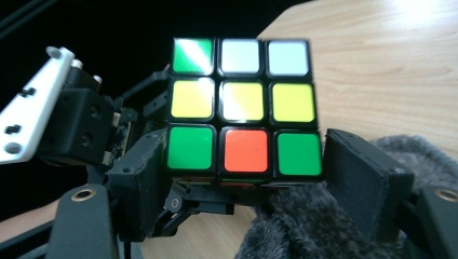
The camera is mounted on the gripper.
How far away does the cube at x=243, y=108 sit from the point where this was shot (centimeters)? Approximately 8.6 cm
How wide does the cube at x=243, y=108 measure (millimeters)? Approximately 15 mm
